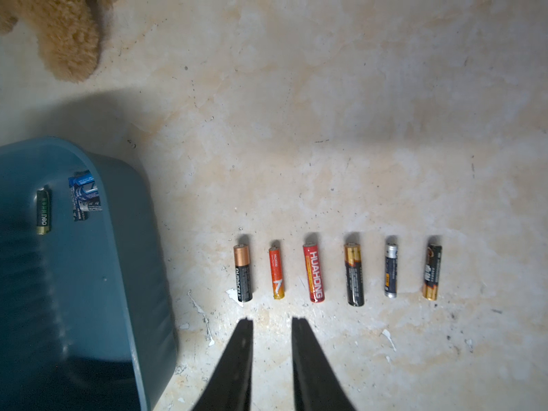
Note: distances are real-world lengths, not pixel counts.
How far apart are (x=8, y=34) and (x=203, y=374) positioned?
1.296 feet

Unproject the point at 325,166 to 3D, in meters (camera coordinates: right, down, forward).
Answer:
(0.046, -0.033, 0.210)

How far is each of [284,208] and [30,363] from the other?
290 mm

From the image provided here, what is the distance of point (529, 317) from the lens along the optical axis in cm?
20.3

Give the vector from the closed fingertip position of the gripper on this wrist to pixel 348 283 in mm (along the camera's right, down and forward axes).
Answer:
(64, 13, 108)

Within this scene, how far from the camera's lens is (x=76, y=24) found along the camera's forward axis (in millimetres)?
188

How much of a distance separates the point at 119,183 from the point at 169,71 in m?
0.114

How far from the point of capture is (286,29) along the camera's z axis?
0.204 m

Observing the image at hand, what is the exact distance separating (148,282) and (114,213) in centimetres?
6.5

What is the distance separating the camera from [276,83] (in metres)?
0.208

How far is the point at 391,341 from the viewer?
0.215 meters

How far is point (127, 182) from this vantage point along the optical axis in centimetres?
19.2

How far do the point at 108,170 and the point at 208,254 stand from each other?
4.32 inches

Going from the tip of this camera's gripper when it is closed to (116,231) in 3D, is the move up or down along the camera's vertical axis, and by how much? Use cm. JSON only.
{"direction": "up", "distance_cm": 3.2}

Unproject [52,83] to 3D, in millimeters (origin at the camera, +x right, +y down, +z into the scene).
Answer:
(-234, -120, 228)

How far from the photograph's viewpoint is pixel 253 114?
21.2 centimetres

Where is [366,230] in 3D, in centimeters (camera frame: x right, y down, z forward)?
(8.1, 2.1, 21.0)

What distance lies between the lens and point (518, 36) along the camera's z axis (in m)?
0.190

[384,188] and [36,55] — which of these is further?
[36,55]

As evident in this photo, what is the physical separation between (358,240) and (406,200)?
0.167ft

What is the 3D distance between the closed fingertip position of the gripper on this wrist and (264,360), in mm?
161

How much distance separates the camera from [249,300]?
0.700 feet

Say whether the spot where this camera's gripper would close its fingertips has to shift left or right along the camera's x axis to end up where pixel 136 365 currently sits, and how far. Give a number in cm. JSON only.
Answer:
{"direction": "left", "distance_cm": 10.1}

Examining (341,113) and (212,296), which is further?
(212,296)
